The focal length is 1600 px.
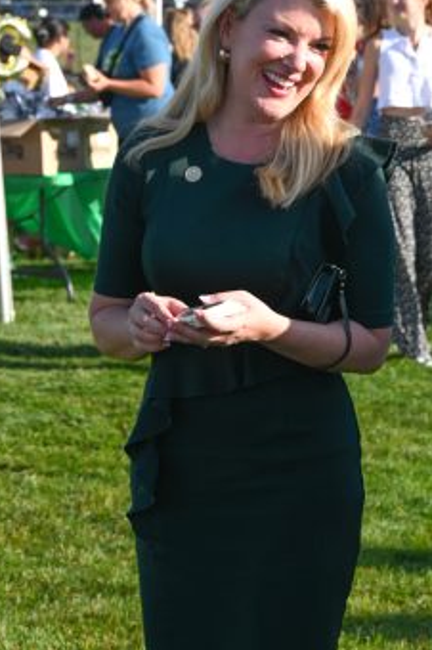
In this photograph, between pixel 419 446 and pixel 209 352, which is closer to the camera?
pixel 209 352

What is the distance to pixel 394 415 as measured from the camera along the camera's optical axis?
23.4ft

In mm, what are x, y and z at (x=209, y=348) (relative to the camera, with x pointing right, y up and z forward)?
(-11, -40, 2724)

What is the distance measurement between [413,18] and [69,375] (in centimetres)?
256

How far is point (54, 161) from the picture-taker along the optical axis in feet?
32.8

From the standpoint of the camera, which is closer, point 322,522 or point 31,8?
point 322,522

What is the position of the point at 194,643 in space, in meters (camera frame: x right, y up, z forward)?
(-0.04, -0.55, 2.78)

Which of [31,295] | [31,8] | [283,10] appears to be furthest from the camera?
[31,8]

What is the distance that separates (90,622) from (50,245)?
235 inches

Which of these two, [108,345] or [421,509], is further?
[421,509]

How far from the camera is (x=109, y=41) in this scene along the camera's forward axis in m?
9.55

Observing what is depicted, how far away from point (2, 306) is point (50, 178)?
1.03m

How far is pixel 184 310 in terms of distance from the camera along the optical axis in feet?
8.38

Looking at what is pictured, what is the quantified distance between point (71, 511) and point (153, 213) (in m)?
3.16

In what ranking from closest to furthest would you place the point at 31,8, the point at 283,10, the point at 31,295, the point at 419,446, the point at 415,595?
the point at 283,10 < the point at 415,595 < the point at 419,446 < the point at 31,295 < the point at 31,8

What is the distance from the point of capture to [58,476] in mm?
6232

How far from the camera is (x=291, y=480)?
2.71 m

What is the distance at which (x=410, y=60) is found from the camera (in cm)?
820

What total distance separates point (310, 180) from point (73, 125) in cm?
776

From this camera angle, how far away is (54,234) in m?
10.8

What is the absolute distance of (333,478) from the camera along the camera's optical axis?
2751 millimetres

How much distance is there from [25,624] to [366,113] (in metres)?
4.34

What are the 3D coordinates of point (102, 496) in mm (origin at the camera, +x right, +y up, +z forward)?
(-419, -630, 5946)
